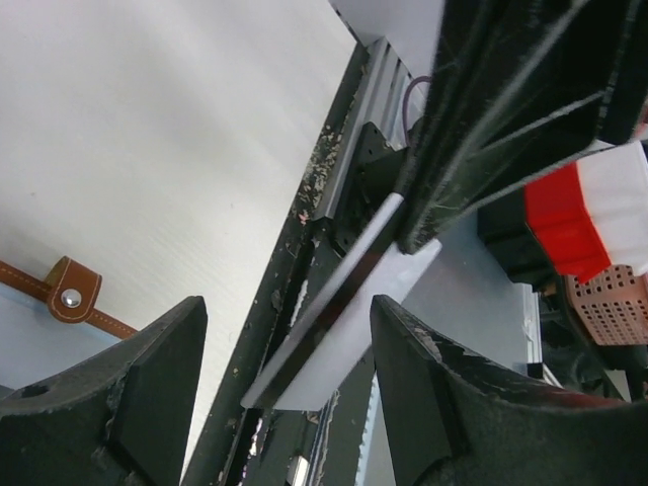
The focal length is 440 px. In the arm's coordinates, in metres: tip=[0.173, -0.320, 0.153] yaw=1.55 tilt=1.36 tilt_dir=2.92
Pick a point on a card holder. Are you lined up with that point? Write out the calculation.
Card holder: pixel (66, 291)
Spot straight below the gripper: (112, 351)
Offset right in the image ≈ -0.038 m
Offset up in the image ≈ 0.021 m
Image right, in the arm's axes = (cos(yaw), sin(yaw)) = (cos(1.55), sin(1.55)) = (0.021, 1.000)
Image up, in the arm's axes = (-sin(yaw), cos(yaw)) = (-1.000, 0.021)
Move = offset right × image right + offset up × image up = -0.038 × (0.021, 1.000) + 0.021 × (-1.000, 0.021) = (-0.022, -0.038) m
Target = tip + move = (0.173, -0.320) + (-0.022, -0.038) = (0.151, -0.358) m
Distance to move = √((-0.022)² + (-0.038)²) = 0.044 m
Lined up (within 0.02 m)? 0.044 ≥ 0.02, so no
